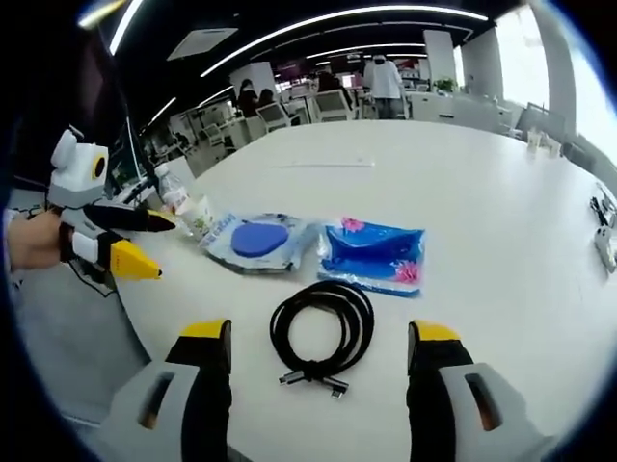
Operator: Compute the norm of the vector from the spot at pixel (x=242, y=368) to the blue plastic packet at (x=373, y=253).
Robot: 206 mm
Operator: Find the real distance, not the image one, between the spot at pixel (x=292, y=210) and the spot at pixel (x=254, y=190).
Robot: 175 mm
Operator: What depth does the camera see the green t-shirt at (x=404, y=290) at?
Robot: not visible
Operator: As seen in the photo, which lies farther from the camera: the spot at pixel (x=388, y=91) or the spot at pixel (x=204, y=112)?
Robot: the spot at pixel (x=204, y=112)
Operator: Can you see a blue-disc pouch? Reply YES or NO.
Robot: YES
